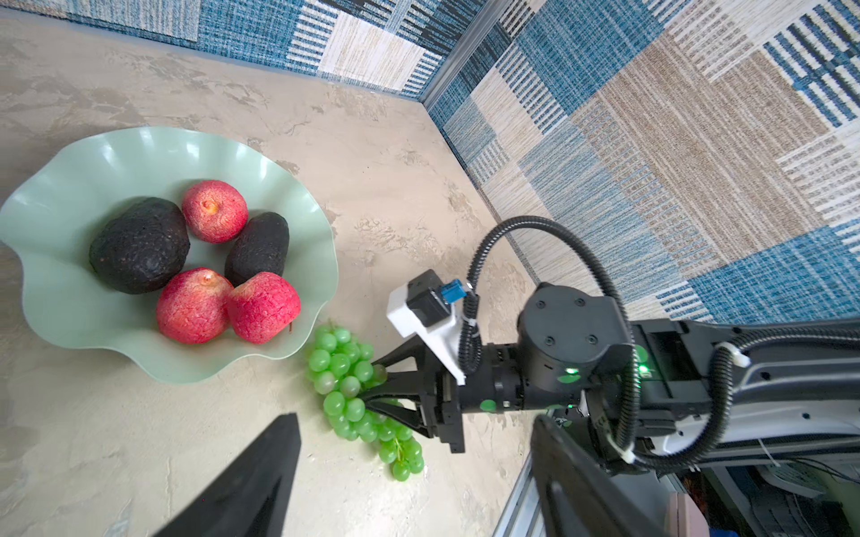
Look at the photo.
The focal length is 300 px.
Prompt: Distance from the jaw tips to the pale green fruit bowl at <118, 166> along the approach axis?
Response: 203 mm along the approach axis.

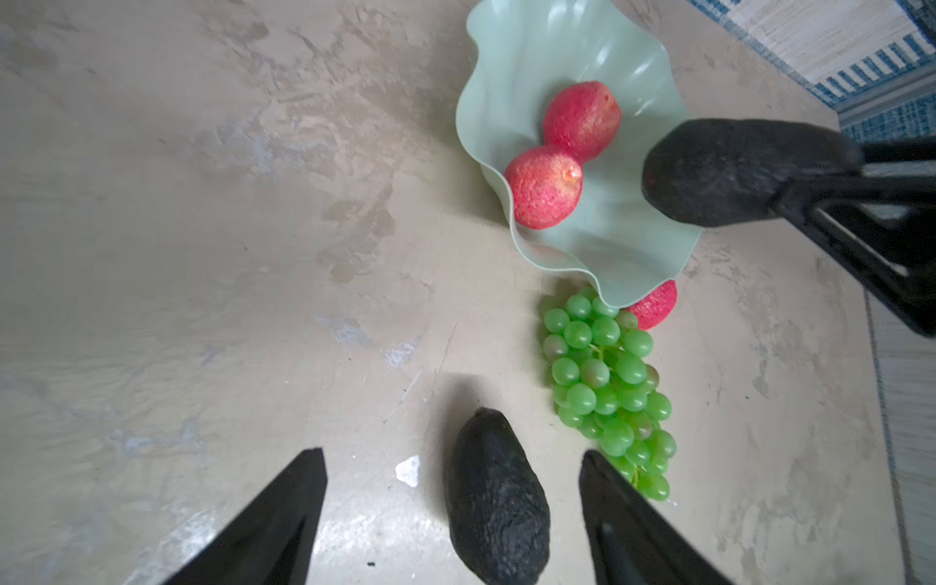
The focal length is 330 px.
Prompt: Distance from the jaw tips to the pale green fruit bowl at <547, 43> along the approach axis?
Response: 254 mm along the approach axis.

